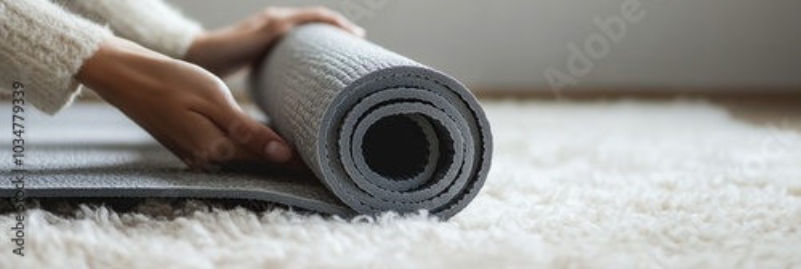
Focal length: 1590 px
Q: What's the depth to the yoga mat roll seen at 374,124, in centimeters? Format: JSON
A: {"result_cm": 118.4}
